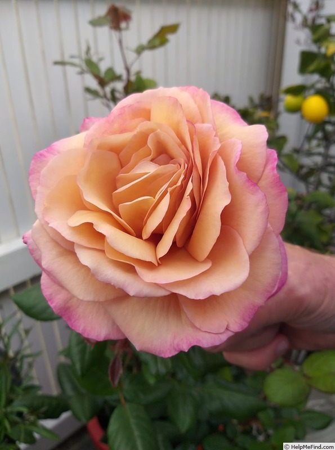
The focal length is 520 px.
Q1. Quick check: the rose bloom wider than 20 centimetres?
1: Yes
2: No
A1. 2

Q2. What's the as-the-crow-flies distance from the rose petal at [160, 325] to the green leaf at [230, 403]?
1: 20.7 centimetres
2: 13.2 centimetres
3: 8.4 centimetres
4: 5.3 centimetres
A2. 1

Q3. Which is closer to where the photo was taken from, the green leaf at [230, 403] or the rose petal at [160, 325]?
1: the green leaf
2: the rose petal
A3. 2

